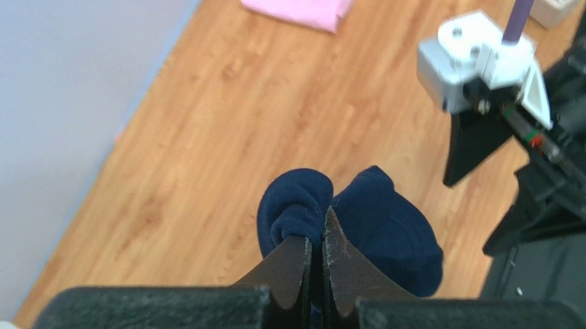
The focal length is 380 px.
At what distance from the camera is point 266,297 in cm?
3.6

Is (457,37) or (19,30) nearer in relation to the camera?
(457,37)

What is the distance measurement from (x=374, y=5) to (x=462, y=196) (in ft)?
1.29

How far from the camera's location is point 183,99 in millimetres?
764

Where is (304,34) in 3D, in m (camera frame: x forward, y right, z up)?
(0.731, 0.024, 0.250)

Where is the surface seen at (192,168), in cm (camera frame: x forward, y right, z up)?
(71.4, -18.3, -0.8)

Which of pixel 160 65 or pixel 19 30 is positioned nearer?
pixel 19 30

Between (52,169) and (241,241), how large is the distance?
355mm

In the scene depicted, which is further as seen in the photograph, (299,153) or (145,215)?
(145,215)

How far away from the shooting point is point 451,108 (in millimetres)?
194

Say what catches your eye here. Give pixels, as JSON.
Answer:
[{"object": "navy t-shirt", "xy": [384, 227]}]

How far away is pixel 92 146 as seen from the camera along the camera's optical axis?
2.427ft

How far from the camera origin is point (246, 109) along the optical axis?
0.72 m

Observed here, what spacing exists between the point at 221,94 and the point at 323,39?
8.73 inches

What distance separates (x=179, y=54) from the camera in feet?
2.63

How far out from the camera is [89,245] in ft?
2.38

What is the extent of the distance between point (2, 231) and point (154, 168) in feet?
0.82

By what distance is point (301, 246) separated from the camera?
3.92 inches
